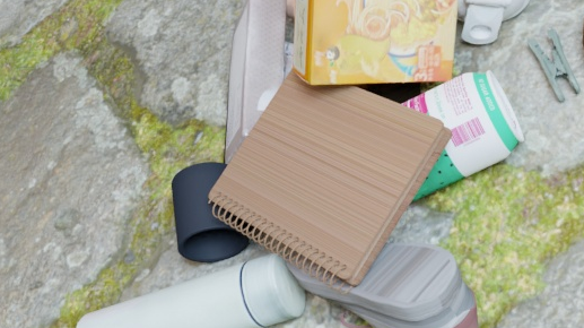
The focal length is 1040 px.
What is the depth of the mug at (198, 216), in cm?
106.2
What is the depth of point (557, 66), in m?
0.988
